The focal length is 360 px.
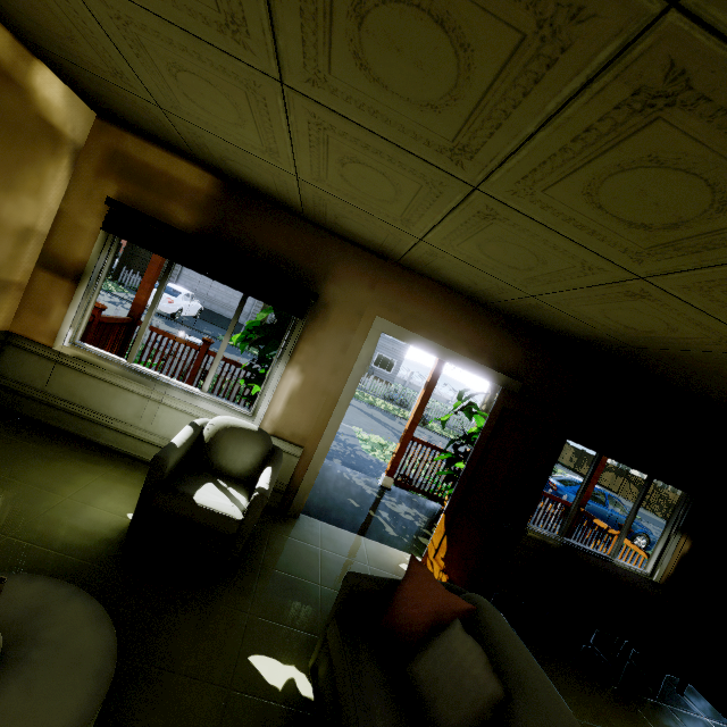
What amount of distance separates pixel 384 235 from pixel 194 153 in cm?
178

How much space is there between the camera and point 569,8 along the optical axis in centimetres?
86

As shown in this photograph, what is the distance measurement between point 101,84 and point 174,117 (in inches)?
21.7

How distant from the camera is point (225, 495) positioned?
265 cm

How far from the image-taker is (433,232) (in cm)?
250

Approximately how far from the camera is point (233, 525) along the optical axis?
2.47 m

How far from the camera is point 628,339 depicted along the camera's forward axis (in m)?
2.87

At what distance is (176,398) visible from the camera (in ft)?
11.5

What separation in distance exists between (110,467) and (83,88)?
3041 mm

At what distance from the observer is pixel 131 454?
350 cm

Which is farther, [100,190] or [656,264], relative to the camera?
[100,190]

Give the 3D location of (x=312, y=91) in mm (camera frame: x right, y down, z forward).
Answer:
(-220, -1183, 1581)

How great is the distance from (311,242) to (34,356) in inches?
109

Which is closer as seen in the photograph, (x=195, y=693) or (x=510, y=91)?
(x=510, y=91)

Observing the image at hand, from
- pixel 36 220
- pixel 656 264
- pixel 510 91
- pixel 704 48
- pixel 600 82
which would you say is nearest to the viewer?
pixel 704 48

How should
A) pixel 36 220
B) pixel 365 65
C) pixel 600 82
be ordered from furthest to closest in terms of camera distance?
pixel 36 220 → pixel 365 65 → pixel 600 82

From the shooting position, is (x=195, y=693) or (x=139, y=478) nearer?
(x=195, y=693)

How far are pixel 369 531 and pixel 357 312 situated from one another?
2.49 m

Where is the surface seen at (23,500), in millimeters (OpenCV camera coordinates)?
(-2298, 924, 2455)

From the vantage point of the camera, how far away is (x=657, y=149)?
1120 mm

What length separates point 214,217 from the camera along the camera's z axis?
342 centimetres

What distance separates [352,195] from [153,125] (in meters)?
1.77

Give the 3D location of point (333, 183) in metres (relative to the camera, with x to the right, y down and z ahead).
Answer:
(-0.20, -1.21, 2.44)
